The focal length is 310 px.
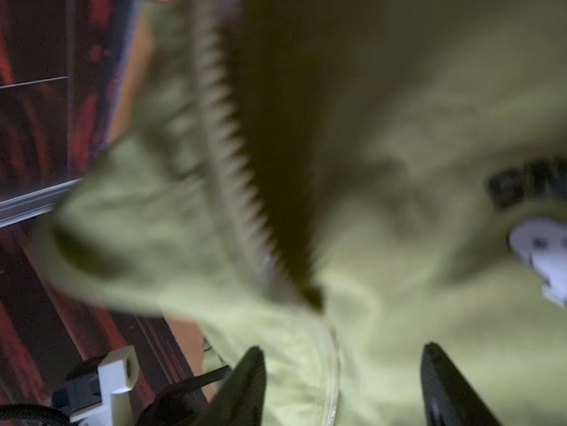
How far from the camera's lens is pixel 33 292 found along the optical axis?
0.772 m

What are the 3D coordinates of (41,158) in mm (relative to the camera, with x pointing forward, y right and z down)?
(610, -408, -94)

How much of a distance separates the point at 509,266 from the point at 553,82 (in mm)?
54

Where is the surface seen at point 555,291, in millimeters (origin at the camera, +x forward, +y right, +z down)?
(84, 86, 23)

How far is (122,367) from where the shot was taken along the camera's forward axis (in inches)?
12.54

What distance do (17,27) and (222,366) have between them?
0.371 metres

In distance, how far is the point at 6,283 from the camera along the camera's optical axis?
756 millimetres

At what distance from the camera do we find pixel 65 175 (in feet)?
2.479

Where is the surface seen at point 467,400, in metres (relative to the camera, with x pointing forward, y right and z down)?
(0.057, 0.037, 0.035)

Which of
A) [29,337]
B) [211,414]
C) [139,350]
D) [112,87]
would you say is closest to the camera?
[211,414]

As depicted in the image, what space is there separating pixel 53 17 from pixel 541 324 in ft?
1.430

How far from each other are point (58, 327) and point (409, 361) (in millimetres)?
883

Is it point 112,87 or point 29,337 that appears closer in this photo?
point 112,87

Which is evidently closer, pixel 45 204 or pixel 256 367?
pixel 256 367

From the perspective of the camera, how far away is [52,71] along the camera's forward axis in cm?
40.0

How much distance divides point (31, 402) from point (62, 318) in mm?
144

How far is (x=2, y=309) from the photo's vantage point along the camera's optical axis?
0.746m

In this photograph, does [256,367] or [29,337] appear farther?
[29,337]

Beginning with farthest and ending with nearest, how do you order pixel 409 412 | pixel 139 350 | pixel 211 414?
pixel 139 350 > pixel 409 412 > pixel 211 414

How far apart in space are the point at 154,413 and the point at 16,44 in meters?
0.366

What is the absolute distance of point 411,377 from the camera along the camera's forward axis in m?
0.071

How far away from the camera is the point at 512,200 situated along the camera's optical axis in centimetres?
8.5

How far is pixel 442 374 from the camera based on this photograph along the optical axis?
0.066m
